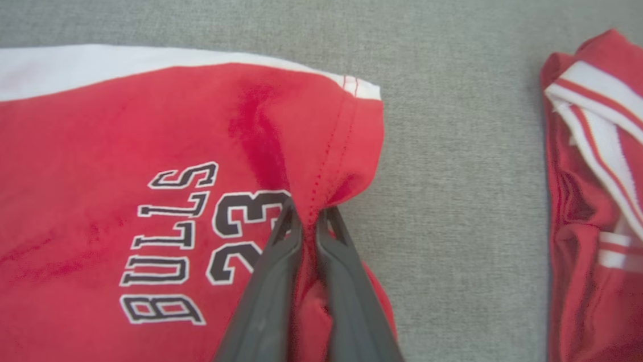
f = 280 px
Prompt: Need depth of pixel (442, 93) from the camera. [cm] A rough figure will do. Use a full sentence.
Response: Relative to the camera, pixel (442, 93) sits at a depth of 12 centimeters.

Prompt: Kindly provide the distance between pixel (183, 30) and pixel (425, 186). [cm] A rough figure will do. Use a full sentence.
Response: The direct distance between pixel (183, 30) and pixel (425, 186) works out to 13 centimeters.

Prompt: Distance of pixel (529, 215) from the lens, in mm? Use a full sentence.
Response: From the lens, pixel (529, 215) is about 115 millimeters away.

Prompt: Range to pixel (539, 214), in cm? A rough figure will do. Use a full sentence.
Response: Pixel (539, 214) sits 12 centimeters from the camera.

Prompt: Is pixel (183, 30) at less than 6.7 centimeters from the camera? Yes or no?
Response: no

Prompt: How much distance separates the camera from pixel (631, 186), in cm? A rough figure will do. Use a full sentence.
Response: Seen from the camera, pixel (631, 186) lies at a depth of 11 centimeters.

